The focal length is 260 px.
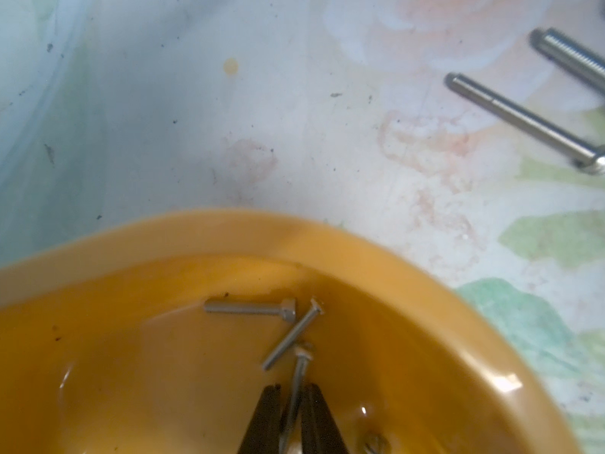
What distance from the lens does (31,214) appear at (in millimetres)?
100

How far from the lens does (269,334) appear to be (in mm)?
90

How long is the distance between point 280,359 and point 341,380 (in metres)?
0.02

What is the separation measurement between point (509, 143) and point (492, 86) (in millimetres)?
19

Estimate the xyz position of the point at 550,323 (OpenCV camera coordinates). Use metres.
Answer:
(0.085, 0.031, 0.090)

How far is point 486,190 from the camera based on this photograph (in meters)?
0.09

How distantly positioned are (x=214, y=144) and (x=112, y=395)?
9.9 cm

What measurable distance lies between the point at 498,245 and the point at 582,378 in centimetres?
5.1

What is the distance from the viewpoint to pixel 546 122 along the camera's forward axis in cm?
9.1

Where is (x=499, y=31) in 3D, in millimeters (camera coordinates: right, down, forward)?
(66, -61, 93)

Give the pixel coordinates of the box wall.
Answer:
(210, 232)

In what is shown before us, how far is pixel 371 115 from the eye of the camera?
9.5 cm

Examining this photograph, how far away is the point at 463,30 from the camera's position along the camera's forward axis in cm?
9.4

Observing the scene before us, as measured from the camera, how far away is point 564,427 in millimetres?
88

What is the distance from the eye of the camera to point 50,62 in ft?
0.33
